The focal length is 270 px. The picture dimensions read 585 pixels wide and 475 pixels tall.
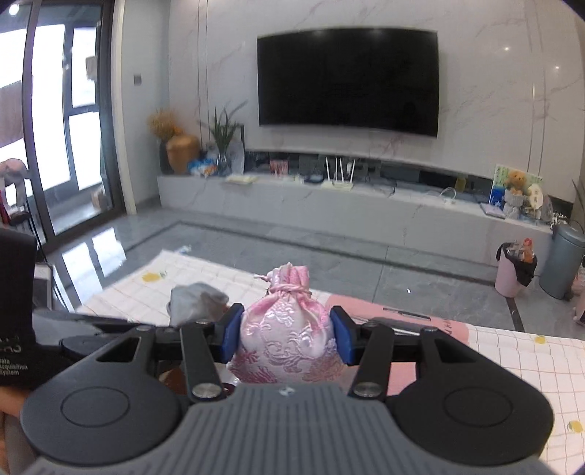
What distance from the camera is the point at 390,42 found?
1.169 meters

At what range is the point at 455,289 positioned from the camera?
3.804ft

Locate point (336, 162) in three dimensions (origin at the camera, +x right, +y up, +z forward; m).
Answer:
(0.312, 0.552, 1.718)

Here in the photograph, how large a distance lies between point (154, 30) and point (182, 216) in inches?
73.74

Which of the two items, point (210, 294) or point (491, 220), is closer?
point (210, 294)

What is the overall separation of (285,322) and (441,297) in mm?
1241

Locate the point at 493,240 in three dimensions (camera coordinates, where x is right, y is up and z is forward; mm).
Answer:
(1183, 34, 1259)

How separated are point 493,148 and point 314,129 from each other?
47.00 inches

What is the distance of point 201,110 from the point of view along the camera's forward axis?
2.006 metres

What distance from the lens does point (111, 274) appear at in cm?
137.7

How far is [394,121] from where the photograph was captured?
1.397m

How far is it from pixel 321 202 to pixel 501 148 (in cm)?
123.3

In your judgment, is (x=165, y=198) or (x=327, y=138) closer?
(x=327, y=138)

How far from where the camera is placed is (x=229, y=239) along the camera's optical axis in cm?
171.3

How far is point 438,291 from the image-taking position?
116.4 cm

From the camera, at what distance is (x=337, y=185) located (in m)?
1.661

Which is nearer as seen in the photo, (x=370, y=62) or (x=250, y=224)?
(x=370, y=62)
